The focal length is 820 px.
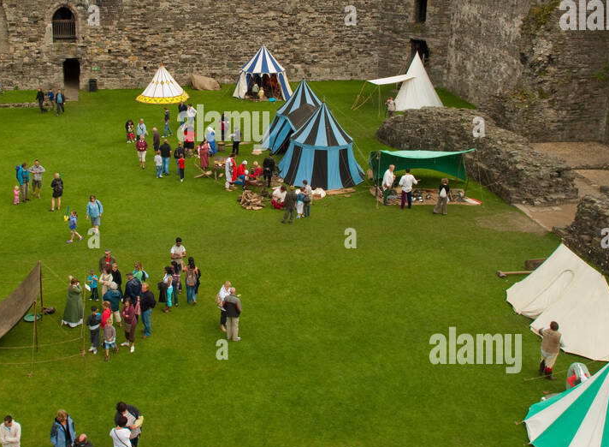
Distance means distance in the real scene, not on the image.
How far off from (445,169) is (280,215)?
4.41 meters

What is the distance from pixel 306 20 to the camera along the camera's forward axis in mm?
30625

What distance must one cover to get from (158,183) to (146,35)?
1065cm

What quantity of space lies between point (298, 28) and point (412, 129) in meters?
9.69

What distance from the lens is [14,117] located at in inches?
1019

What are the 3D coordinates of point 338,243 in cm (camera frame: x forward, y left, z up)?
(1749, -69, -41)

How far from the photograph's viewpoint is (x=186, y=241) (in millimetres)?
17325

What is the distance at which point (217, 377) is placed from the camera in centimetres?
1253

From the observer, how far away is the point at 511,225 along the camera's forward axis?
731 inches

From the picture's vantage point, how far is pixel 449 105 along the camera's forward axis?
28.4m

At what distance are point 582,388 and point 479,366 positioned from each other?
228 cm

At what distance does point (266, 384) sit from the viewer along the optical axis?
40.7 feet

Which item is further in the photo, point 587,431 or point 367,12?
point 367,12

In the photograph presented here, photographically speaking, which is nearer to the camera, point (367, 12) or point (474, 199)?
point (474, 199)

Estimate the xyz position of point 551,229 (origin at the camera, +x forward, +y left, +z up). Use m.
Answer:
(18.29, -5.24, -0.11)

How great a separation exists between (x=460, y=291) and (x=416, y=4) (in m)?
17.8

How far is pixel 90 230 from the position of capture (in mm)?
17356

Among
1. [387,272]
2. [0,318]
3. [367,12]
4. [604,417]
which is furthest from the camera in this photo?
[367,12]

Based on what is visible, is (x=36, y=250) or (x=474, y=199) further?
(x=474, y=199)

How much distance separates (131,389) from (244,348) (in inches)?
80.8

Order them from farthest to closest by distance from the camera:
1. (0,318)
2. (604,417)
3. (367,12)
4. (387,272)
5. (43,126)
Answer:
1. (367,12)
2. (43,126)
3. (387,272)
4. (0,318)
5. (604,417)

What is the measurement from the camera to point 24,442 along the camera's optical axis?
10.8 m

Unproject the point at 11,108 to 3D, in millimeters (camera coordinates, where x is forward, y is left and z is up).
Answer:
(26839, 9854, 3855)
